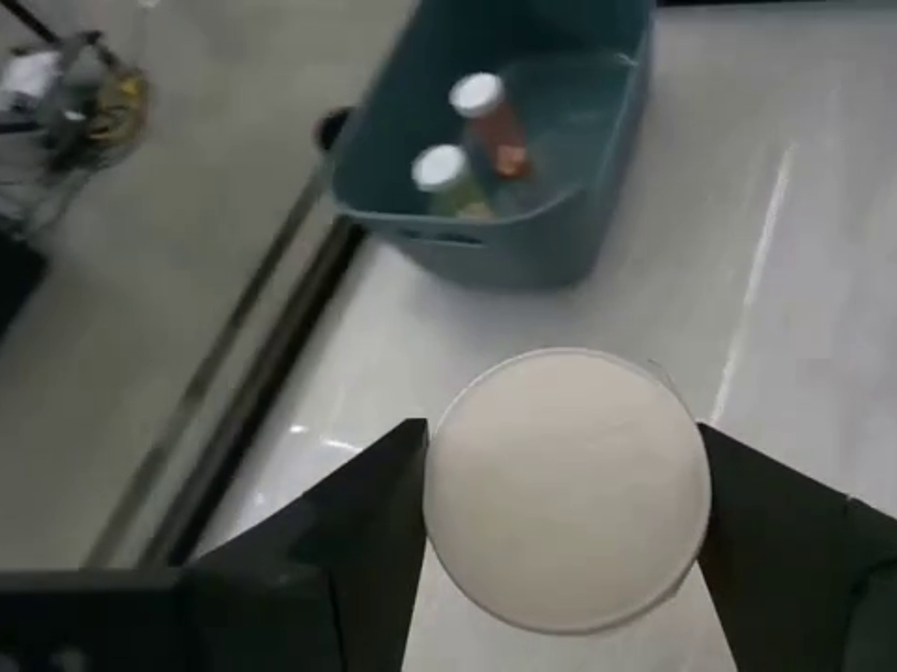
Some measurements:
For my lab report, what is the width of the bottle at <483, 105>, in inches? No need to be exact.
1 inch or so.

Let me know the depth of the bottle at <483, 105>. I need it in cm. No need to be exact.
Estimated at 32 centimetres.

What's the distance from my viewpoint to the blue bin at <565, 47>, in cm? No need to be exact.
Roughly 40 centimetres from the viewpoint.

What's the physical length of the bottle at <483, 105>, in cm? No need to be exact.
7 centimetres, roughly.

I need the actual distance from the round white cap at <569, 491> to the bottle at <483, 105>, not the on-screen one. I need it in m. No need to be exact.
That's roughly 0.28 metres.

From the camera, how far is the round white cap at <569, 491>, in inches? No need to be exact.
Approximately 4 inches.

